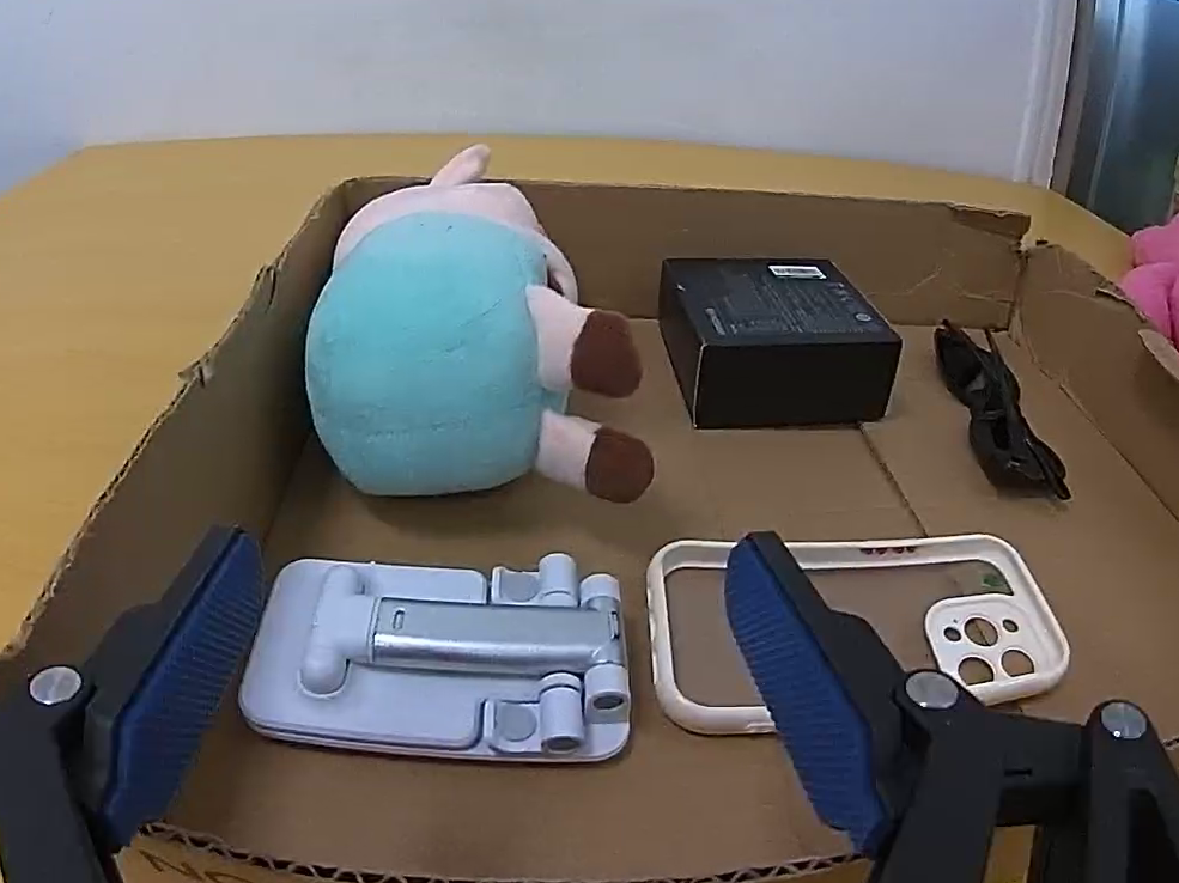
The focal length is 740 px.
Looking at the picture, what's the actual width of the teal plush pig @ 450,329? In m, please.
Somewhere near 0.105 m.
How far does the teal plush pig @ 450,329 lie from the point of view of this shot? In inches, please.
It's roughly 9.0 in from the lens.
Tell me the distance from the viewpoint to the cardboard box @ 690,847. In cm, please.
The cardboard box @ 690,847 sits about 15.0 cm away.
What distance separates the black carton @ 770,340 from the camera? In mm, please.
It's about 303 mm away.
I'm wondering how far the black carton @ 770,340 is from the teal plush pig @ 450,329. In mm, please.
That's roughly 153 mm.
